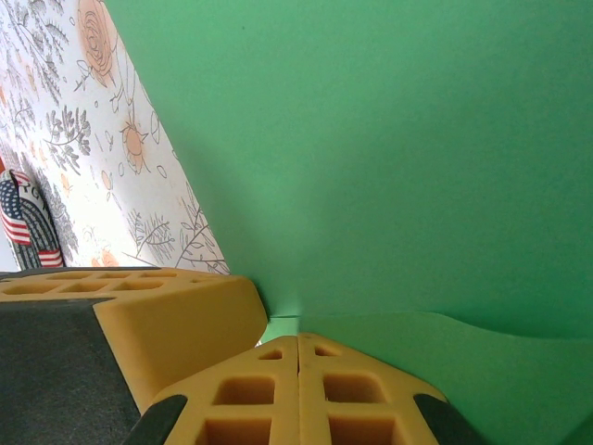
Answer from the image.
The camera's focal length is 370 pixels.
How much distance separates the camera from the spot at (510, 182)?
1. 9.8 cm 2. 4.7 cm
2
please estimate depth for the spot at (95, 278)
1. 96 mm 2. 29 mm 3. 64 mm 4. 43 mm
1
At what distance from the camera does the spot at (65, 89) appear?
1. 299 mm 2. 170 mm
2
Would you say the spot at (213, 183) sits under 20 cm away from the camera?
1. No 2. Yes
2
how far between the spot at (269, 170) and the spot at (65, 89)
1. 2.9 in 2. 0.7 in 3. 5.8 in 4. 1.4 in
3
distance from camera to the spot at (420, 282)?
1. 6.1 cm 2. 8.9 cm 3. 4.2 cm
1
